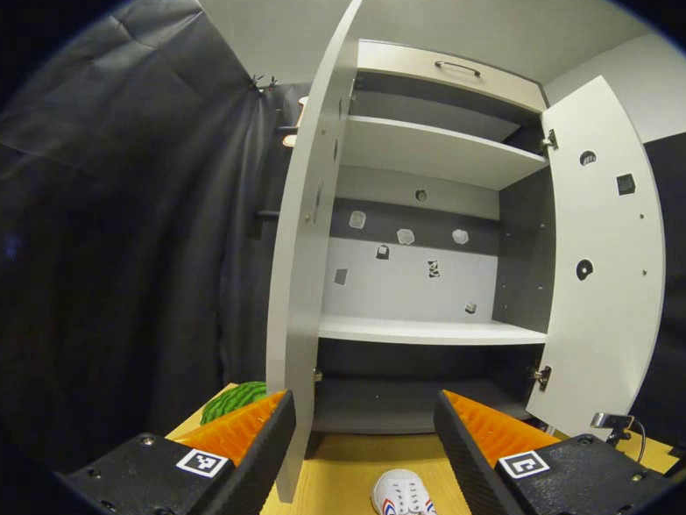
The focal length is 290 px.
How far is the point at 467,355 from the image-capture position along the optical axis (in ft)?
2.174

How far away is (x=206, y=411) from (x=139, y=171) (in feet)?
2.018

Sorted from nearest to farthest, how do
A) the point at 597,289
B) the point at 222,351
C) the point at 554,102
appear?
the point at 597,289
the point at 554,102
the point at 222,351

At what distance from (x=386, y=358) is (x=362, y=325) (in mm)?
238

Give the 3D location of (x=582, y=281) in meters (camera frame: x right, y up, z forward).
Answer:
(0.416, -0.040, 0.356)

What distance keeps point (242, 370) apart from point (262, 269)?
433 mm

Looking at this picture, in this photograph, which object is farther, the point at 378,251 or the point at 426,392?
the point at 378,251

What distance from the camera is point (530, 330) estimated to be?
496mm

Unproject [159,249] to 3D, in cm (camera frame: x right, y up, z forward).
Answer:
(-49.2, 3.2, 63.5)

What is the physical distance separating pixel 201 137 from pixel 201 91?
0.579 feet

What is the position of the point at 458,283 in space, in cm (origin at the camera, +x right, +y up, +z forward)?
(30.9, -7.8, 70.1)

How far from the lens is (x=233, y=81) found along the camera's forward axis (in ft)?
2.548

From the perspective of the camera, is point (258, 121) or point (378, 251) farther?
point (258, 121)

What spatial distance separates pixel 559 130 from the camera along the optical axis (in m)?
0.417

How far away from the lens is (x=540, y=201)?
514 mm

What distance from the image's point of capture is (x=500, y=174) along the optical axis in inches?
23.82

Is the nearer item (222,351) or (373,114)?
(373,114)

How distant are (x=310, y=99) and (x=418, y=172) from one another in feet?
1.847

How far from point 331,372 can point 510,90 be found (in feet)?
3.117

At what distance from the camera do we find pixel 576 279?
0.375m

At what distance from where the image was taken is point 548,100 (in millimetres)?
458

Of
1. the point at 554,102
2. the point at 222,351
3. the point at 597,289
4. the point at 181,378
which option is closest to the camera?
the point at 597,289

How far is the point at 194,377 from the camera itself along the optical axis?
0.742m
